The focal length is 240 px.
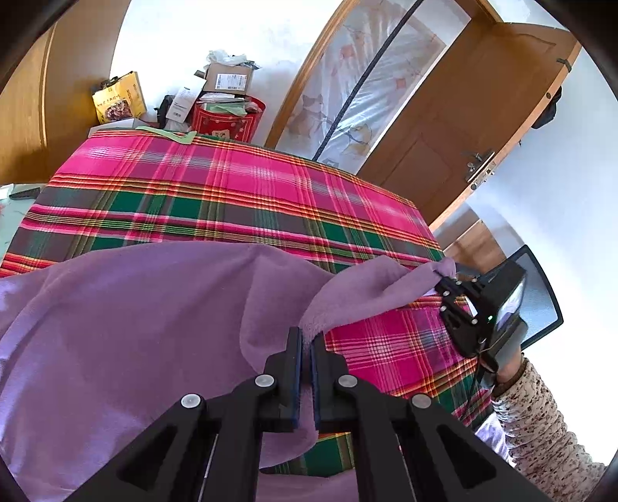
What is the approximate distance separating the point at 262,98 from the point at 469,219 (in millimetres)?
1264

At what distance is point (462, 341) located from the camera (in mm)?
228

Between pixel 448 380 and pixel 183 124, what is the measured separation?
1.22 metres

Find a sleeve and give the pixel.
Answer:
(541,422)

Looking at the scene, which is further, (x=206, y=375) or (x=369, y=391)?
(x=206, y=375)

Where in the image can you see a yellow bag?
[119, 98]

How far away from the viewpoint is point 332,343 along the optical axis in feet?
0.73

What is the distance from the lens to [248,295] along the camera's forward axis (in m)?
0.19

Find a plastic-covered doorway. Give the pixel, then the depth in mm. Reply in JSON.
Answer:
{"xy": [359, 89], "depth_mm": 1278}

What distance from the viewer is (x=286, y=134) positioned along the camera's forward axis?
1456mm

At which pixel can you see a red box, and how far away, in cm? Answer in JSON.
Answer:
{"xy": [227, 120], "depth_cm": 80.1}

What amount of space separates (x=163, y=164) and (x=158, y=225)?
0.402ft

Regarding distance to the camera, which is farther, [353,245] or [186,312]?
[353,245]

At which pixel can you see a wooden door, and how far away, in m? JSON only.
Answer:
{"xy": [475, 127], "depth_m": 0.745}

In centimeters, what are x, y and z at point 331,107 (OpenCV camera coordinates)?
(14.9, -95.8, 137.1)

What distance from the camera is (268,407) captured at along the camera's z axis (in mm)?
66

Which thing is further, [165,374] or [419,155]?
[419,155]

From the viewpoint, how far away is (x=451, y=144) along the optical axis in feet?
2.96

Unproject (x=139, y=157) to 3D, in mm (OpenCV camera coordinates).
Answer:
(-246, -144, 264)

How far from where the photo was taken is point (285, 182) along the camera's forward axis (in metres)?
0.36

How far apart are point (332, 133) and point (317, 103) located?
0.27 metres

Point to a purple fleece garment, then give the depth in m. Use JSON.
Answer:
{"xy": [127, 333], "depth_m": 0.134}

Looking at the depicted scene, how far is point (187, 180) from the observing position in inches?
10.91
